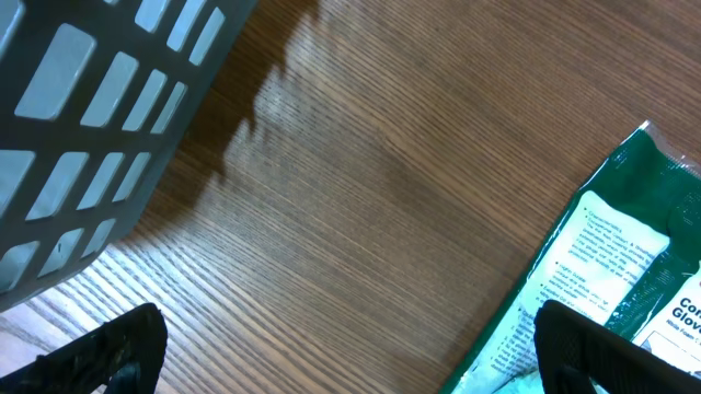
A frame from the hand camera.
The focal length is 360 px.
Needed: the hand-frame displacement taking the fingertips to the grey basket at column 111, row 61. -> 8.4 centimeters to the left, 6.1 centimeters up and 6.2 centimeters forward
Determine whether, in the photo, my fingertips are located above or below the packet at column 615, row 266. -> below
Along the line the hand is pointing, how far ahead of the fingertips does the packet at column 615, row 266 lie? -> 8.8 centimeters
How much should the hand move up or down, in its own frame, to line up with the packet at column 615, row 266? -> 4.8 centimeters down
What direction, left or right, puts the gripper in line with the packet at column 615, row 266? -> right
